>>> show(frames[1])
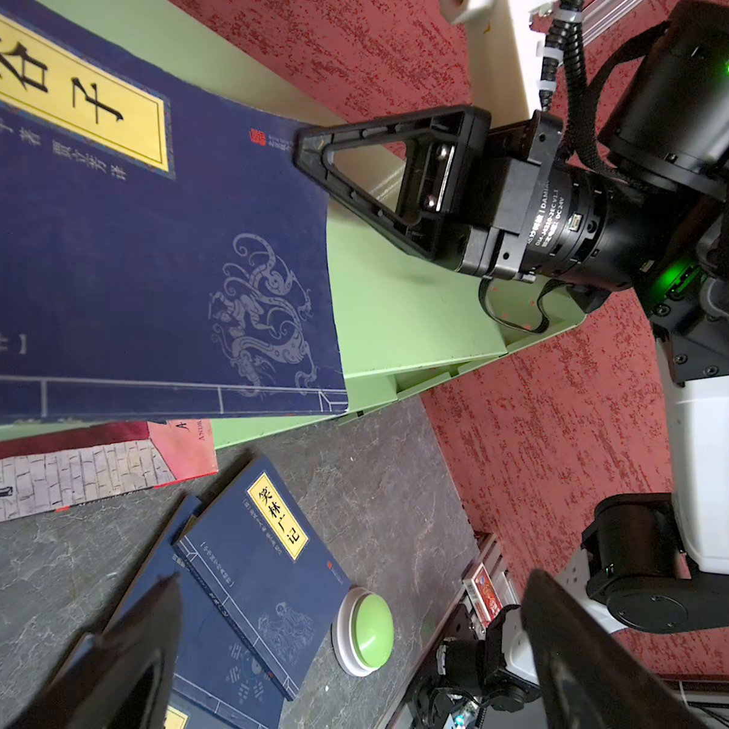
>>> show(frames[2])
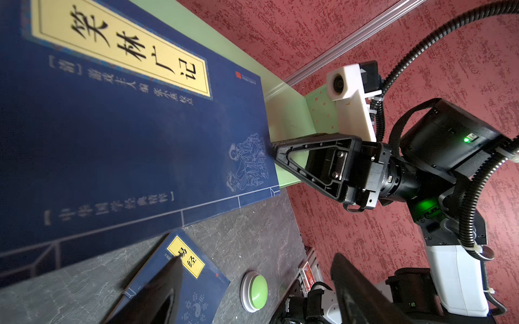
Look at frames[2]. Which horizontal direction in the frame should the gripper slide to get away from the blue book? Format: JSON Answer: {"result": "right"}
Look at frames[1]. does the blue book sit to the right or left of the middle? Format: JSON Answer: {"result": "left"}
